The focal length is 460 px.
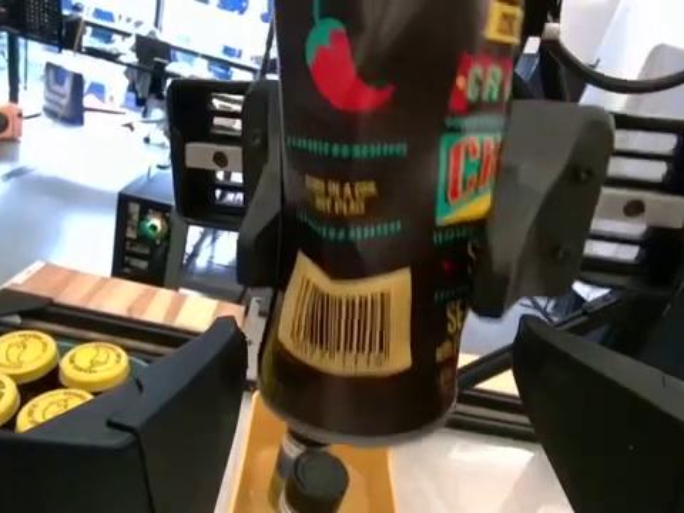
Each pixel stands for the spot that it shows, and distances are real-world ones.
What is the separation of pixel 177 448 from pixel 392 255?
5.2cm

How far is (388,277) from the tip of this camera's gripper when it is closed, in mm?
22

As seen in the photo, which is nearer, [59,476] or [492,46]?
[59,476]

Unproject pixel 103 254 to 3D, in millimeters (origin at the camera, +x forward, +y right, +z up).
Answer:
(2320, -1217, 11)

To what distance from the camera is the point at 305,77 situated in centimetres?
8.5

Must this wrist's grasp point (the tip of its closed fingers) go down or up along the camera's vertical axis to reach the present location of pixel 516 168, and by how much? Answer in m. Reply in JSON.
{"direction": "up", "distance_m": 0.042}

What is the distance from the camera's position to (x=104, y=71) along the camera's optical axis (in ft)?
12.134

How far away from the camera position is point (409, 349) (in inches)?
3.91

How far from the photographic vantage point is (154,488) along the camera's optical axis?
0.062m

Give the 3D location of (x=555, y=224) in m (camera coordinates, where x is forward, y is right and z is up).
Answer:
(0.140, 0.064, 0.010)

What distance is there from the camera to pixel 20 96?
11.846ft

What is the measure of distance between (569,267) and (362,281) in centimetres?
8.4

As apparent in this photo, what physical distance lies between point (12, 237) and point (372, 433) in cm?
269.1

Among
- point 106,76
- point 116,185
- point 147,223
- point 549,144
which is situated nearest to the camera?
point 549,144

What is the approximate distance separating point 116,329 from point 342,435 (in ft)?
1.781

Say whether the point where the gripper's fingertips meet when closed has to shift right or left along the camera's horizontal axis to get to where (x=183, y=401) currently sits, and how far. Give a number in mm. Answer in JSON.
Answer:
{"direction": "left", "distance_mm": 33}

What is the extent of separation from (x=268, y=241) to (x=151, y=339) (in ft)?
1.708

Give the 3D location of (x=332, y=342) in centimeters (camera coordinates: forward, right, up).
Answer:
(9.8, -0.2, -1.8)

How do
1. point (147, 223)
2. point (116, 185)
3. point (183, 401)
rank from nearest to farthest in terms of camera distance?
point (183, 401) → point (147, 223) → point (116, 185)

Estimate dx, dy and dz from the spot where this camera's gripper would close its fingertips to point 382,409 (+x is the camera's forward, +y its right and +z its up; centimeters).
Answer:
(-0.9, 0.0, -1.3)

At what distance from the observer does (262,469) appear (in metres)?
0.430

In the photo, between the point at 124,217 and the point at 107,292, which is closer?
the point at 107,292

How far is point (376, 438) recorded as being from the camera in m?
0.101

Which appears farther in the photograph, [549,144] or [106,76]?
[106,76]

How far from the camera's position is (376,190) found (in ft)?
0.292

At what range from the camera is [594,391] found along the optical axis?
0.251 ft
